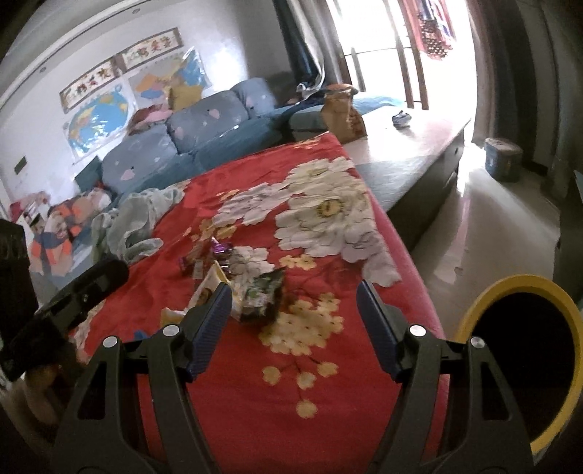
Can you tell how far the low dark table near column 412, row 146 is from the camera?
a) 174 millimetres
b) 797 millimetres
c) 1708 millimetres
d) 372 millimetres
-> b
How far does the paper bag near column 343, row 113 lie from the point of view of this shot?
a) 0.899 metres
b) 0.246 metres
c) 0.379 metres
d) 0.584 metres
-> a
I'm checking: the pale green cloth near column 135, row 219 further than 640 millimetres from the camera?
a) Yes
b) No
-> b
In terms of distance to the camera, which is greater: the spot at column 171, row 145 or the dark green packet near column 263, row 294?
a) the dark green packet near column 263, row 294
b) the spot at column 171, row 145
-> b
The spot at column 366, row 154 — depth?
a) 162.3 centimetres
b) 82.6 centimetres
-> b
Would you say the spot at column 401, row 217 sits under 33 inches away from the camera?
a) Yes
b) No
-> a
